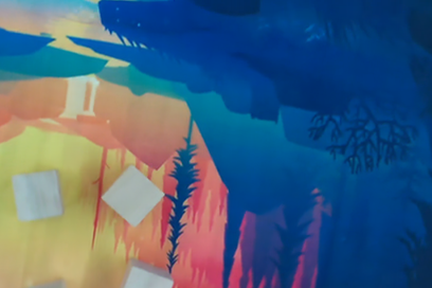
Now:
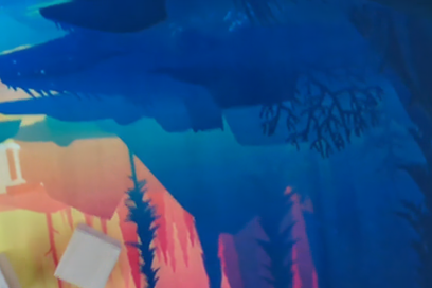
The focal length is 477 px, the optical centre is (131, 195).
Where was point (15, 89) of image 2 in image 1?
[110, 32]
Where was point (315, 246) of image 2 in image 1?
[322, 246]
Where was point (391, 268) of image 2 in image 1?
[380, 284]
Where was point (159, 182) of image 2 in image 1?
[208, 151]
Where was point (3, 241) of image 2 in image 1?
[60, 160]
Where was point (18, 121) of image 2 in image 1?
[105, 61]
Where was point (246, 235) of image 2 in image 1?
[267, 219]
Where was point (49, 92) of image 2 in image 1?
[138, 44]
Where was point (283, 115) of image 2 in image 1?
[330, 127]
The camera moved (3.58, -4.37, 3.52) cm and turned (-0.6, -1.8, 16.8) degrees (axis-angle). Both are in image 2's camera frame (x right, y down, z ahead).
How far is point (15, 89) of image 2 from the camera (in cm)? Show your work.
Match in image 1: (110, 32)
Lens distortion: small
Without the rotation = (110, 32) rotated by (0.6, 1.8, -16.8) degrees = (78, 38)
Shift in x = 78 - 15 = 63 px
Pixels from centre = 78 - 131 = -53 px
Depth = (focal length * move right - pixels from centre * move ahead) / shift = (477 * 3.58 - (-53) * 3.52) / 63 = (1707.66 - (-186.56)) / 63 = 1894.22 / 63 = 30.1 cm
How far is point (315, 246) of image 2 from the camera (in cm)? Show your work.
Match in image 1: (322, 246)
Lens distortion: small
Without the rotation = (322, 246) rotated by (0.6, 1.8, -16.8) degrees = (345, 181)
Shift in y = 181 - 246 = -65 px
Pixels from centre = 181 - 195 = -14 px
Depth = (focal length * move down - pixels from centre * move ahead) / shift = (477 * (-4.37) - (-14) * 3.52) / (-65) = (-2084.49 - (-49.28)) / (-65) = -2035.21 / (-65) = 31.3 cm
